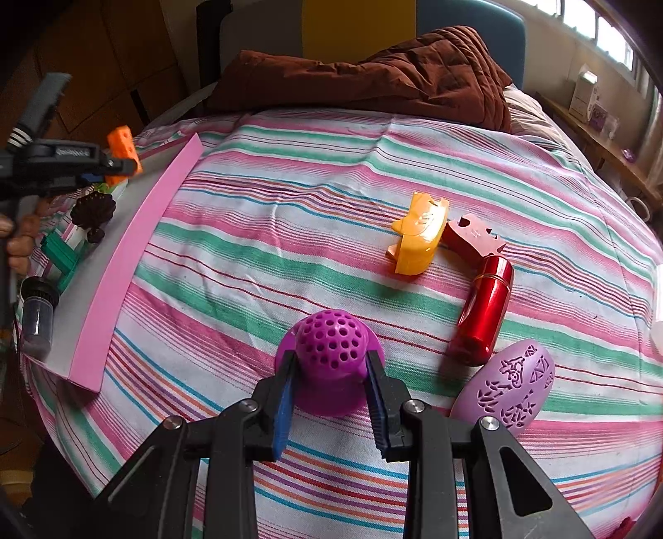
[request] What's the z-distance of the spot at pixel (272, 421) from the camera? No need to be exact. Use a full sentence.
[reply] The spot at pixel (272, 421) is at a depth of 7 cm.
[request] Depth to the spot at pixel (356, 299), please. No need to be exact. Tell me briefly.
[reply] The depth of the spot at pixel (356, 299) is 15 cm.
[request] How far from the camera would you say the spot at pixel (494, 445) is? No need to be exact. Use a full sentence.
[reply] The spot at pixel (494, 445) has a depth from the camera of 5 cm.
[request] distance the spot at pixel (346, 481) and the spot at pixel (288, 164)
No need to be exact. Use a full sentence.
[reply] A straight line from the spot at pixel (346, 481) to the spot at pixel (288, 164) would be 25 cm long.
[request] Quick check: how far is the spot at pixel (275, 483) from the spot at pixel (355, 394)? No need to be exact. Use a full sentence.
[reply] The distance of the spot at pixel (275, 483) from the spot at pixel (355, 394) is about 6 cm.
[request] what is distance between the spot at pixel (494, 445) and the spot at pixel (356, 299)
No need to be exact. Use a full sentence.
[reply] The distance separating the spot at pixel (494, 445) and the spot at pixel (356, 299) is roughly 11 cm.
